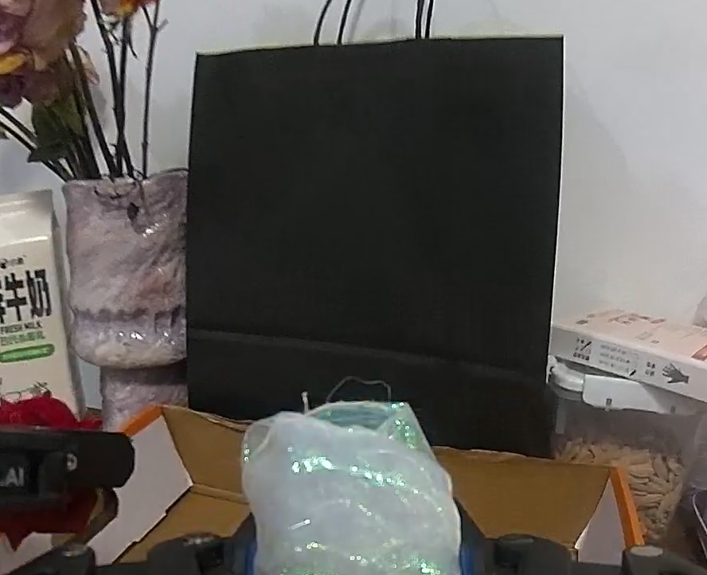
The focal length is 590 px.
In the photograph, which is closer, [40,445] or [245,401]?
[40,445]

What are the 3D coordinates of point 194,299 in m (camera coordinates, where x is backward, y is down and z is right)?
(-0.418, 0.007, -0.115)

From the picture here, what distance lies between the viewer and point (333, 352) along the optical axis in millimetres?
388

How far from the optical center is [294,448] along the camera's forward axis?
0.376ft

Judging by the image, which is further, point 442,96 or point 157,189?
point 157,189

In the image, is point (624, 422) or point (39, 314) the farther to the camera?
point (39, 314)

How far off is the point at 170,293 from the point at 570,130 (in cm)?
32.7

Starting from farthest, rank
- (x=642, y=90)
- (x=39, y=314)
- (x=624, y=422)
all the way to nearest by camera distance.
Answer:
(x=39, y=314), (x=642, y=90), (x=624, y=422)

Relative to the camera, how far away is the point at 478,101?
32.8 cm

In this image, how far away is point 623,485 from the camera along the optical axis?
1.009ft

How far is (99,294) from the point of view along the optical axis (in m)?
0.422

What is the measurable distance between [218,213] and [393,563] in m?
0.337

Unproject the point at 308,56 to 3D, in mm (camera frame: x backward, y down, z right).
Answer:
(-367, -152, -29)

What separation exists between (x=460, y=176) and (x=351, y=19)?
20.5cm

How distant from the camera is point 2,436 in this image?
4.15 inches

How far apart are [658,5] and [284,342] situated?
38.4cm

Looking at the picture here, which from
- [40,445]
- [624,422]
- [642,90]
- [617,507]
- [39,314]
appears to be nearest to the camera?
[40,445]

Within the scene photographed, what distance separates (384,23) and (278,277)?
228 millimetres

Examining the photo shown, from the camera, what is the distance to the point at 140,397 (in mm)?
454

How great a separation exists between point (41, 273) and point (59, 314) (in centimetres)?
3.6

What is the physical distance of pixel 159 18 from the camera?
506 millimetres

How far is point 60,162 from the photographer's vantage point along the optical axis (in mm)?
437

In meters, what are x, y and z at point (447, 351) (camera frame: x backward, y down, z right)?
(-0.362, 0.039, 0.058)
